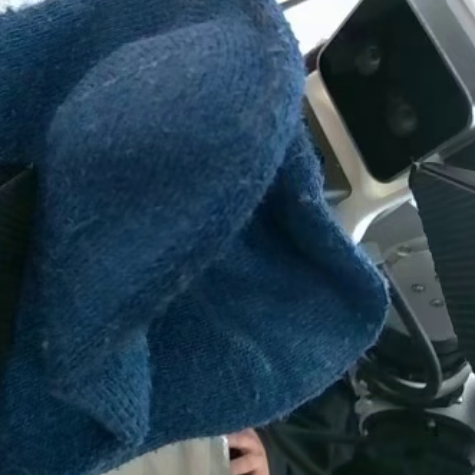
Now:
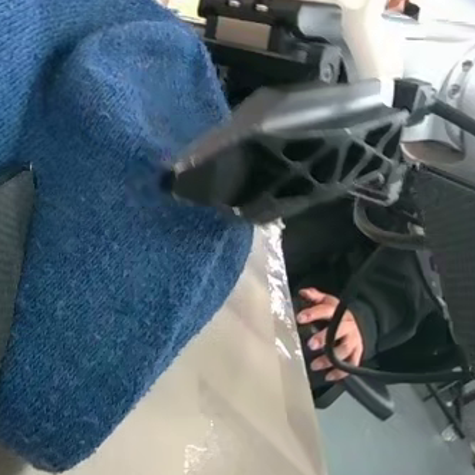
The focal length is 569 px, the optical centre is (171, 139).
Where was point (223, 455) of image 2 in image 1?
out of view
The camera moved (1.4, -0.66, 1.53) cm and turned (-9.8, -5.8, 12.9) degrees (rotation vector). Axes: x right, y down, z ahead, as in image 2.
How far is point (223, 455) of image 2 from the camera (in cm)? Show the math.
Same point in image 1: out of view, so can't triangulate
Depth: about 14.6 cm
